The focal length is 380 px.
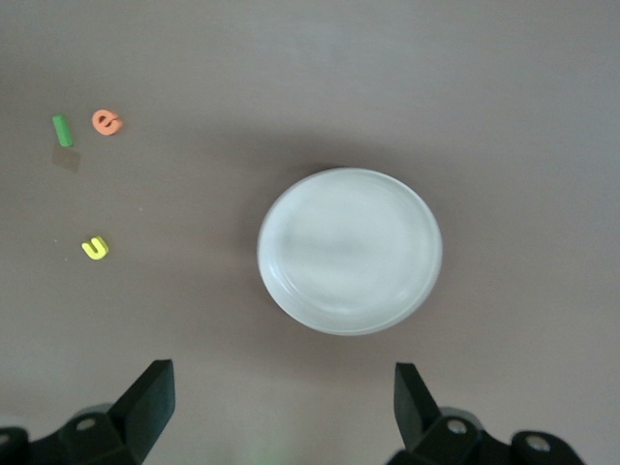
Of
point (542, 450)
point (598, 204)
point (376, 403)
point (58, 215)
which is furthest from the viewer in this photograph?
point (376, 403)

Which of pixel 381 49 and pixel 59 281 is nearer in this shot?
pixel 381 49

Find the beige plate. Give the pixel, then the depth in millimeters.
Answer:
[349, 250], 426 millimeters

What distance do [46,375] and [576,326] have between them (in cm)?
69.9

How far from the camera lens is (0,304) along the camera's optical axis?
0.477m

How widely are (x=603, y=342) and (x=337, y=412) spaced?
34.9 centimetres

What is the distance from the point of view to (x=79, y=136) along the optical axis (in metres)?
0.398

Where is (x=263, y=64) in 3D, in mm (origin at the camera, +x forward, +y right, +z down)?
(366, -49, -166)

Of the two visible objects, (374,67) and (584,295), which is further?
(584,295)

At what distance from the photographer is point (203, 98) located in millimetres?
379

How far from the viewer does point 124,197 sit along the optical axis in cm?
42.1

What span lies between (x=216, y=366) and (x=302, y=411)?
135 millimetres

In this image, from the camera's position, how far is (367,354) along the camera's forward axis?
0.480 meters

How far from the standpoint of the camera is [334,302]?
44.8cm

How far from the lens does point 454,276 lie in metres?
0.437

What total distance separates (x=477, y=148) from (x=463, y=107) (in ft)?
0.148

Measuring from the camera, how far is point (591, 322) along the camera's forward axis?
0.451m

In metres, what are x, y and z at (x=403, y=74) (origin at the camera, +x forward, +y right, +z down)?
(0.364, 0.089, -0.156)
